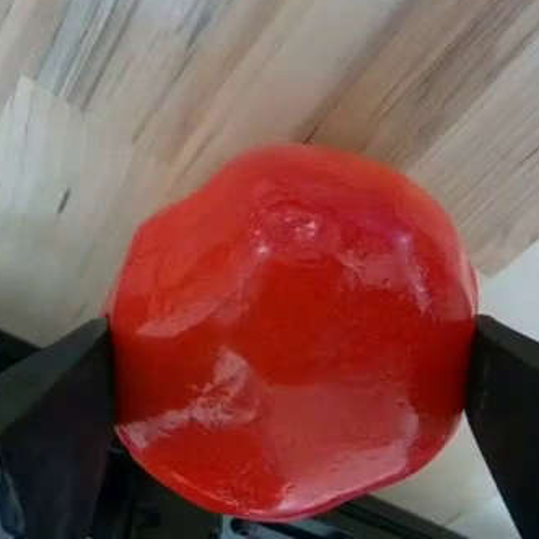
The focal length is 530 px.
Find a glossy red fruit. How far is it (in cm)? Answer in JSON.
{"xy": [292, 313], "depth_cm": 8.6}
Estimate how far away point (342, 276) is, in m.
0.086
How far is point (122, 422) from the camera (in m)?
0.097
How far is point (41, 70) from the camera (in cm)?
11.7
